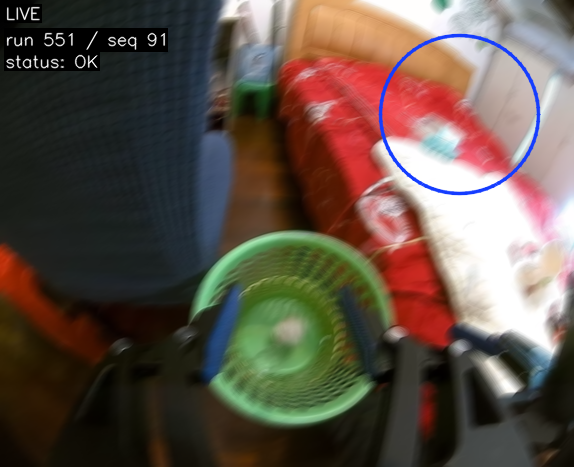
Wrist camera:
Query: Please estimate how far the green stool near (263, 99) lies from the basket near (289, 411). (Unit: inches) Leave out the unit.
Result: 66.2
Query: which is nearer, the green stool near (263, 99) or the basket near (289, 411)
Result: basket
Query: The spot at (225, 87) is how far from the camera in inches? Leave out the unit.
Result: 47.0
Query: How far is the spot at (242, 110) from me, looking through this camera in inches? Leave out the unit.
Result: 59.6
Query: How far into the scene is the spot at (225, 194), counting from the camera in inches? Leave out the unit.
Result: 16.6
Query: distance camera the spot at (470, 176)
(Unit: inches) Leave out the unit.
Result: 20.2
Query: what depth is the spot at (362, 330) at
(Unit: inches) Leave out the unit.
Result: 3.2
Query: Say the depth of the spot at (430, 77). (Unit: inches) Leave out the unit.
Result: 52.7
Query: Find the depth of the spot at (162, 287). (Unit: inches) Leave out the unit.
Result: 11.1
